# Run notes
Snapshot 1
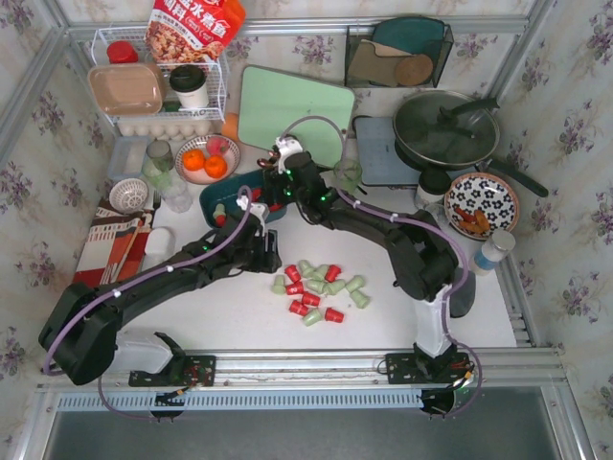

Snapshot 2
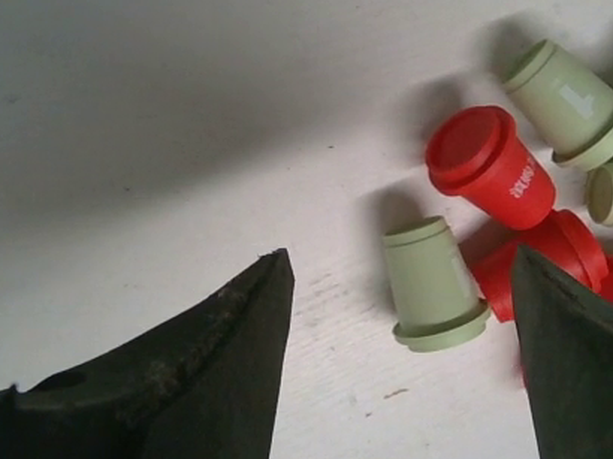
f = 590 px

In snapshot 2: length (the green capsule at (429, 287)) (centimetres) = 4
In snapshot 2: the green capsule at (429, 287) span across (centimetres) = 3
